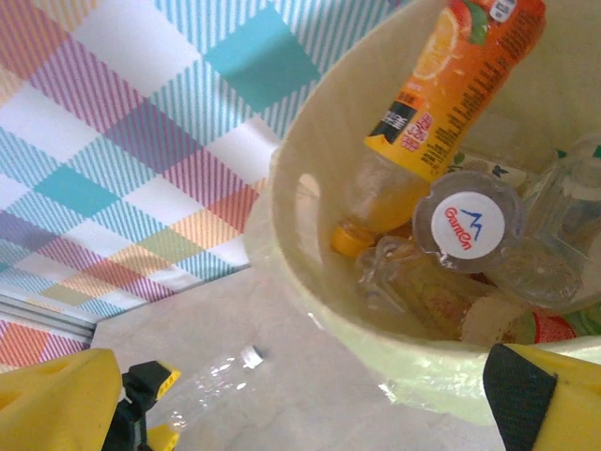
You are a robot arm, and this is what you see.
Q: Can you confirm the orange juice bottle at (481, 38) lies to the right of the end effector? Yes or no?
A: Yes.
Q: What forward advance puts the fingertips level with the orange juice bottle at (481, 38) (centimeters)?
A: About 18.2 cm along the axis.
